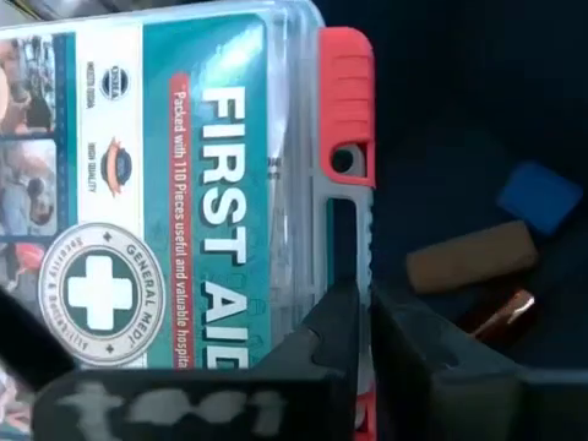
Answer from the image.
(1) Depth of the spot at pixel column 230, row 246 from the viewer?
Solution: The camera is 0.101 m from the spot at pixel column 230, row 246.
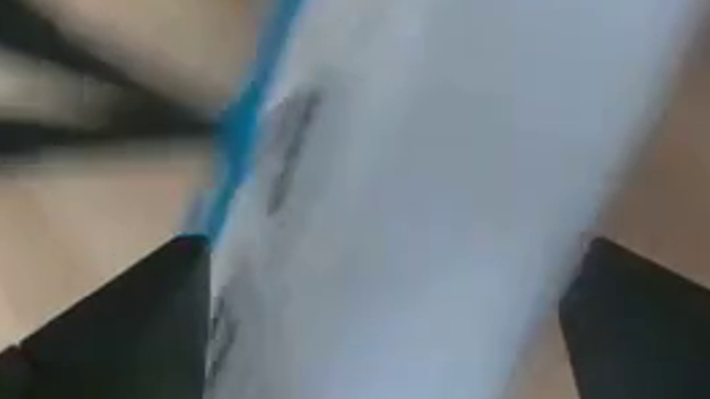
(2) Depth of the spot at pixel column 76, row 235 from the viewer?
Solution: The camera is 0.252 m from the spot at pixel column 76, row 235.
